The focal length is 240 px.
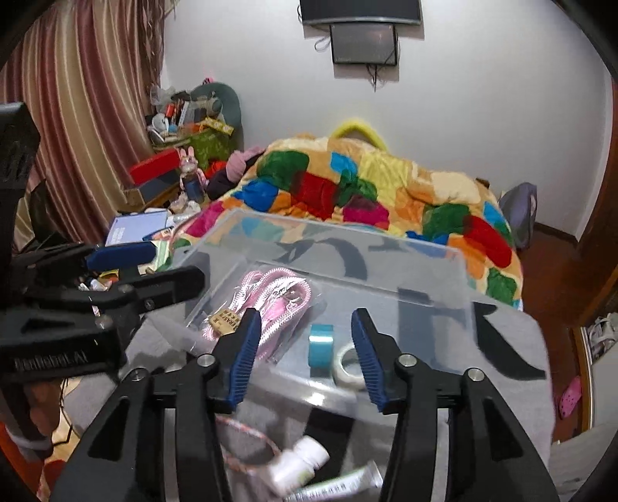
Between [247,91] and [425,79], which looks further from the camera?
[247,91]

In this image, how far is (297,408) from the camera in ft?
0.56

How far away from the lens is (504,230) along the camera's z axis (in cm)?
53.0

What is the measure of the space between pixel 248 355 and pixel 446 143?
1702 millimetres

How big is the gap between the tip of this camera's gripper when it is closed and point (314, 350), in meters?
0.06

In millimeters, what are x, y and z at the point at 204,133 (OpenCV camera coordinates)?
(-677, -841, 1381)

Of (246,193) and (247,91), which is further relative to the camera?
(247,91)

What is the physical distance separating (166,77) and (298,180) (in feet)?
6.29

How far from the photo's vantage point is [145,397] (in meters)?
0.05

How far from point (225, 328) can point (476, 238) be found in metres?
0.59

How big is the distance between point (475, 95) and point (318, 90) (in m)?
1.05

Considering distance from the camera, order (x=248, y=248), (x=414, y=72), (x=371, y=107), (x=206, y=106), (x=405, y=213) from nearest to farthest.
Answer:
(x=248, y=248) → (x=405, y=213) → (x=414, y=72) → (x=371, y=107) → (x=206, y=106)

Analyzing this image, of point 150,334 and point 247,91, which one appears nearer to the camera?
point 150,334

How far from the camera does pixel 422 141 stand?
131.0cm

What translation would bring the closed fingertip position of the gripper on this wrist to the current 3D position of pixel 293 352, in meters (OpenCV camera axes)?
(-0.010, 0.053, 0.081)

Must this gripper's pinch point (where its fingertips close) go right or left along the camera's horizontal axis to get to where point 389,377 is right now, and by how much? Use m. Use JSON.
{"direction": "right", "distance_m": 0.028}

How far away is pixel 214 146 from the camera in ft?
4.84

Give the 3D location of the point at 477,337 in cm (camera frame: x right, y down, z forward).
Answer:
(18.9, 8.8, 19.6)

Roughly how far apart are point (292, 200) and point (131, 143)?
4.907 ft

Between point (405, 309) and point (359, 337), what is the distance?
0.527ft

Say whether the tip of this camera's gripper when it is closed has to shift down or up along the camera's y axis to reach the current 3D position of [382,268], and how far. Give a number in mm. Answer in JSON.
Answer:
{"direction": "up", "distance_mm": 24}

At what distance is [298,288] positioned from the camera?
238 millimetres

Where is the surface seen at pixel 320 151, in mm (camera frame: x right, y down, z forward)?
(53, -330, 700)

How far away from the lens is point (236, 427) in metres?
0.15

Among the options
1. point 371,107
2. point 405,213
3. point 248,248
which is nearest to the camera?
point 248,248

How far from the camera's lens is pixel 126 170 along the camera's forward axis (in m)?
1.27

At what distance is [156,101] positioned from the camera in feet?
4.46
